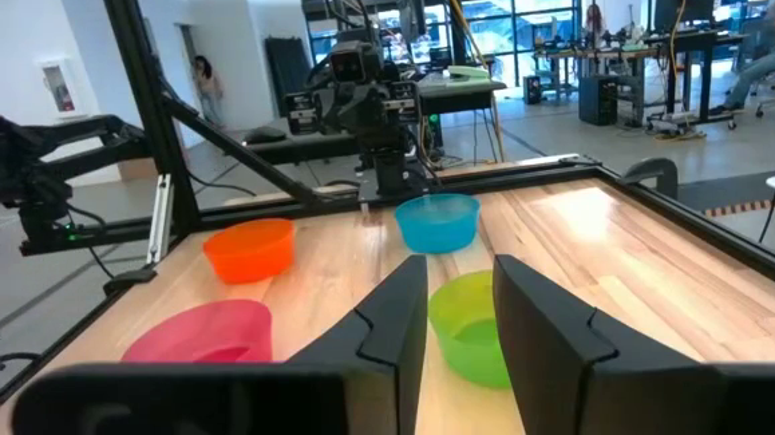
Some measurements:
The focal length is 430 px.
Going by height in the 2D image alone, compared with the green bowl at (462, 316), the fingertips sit higher.
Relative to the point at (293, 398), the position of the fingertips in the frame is higher.
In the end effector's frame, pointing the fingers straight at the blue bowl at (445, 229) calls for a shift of 14 mm right and 178 mm down.
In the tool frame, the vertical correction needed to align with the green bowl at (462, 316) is 199 mm down.
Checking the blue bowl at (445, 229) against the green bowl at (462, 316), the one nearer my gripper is the green bowl.
